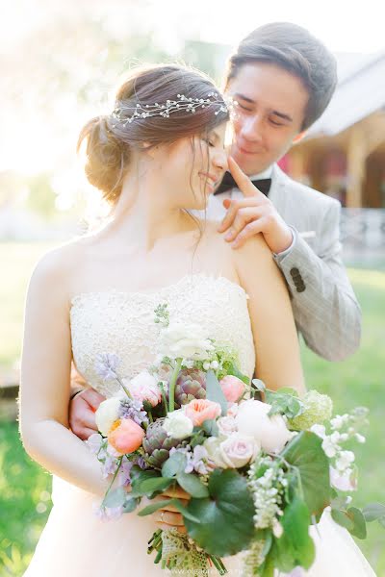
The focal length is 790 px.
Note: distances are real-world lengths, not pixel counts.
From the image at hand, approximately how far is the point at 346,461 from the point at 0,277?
63.5 ft

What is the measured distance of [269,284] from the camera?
9.23 feet

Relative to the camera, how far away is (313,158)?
24234 mm

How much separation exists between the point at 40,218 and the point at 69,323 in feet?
109

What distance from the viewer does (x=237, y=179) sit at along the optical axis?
2857 millimetres

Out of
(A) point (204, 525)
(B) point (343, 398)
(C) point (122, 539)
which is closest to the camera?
(A) point (204, 525)

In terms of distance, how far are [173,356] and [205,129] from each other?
0.88 m

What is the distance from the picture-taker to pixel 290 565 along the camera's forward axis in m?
1.86

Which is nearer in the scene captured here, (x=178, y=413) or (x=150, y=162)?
(x=178, y=413)

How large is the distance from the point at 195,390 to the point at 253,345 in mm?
676

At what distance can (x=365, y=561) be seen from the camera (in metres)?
2.72

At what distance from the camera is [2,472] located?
230 inches

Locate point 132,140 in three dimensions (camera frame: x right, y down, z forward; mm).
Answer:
(-211, -519, 2789)

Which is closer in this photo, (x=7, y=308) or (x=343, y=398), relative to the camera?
(x=343, y=398)

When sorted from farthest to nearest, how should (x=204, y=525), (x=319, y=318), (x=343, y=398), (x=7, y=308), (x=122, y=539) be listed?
(x=7, y=308), (x=343, y=398), (x=319, y=318), (x=122, y=539), (x=204, y=525)

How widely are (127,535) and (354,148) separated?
766 inches

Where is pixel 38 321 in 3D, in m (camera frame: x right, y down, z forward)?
(-0.53, 0.11, 2.71)

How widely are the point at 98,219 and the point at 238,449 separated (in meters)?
1.49

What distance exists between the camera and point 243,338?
2709 mm

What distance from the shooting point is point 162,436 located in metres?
2.00

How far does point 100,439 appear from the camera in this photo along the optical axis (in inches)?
87.3

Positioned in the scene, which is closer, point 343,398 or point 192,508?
point 192,508

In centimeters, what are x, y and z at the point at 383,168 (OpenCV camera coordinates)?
(579, -363, 2409)
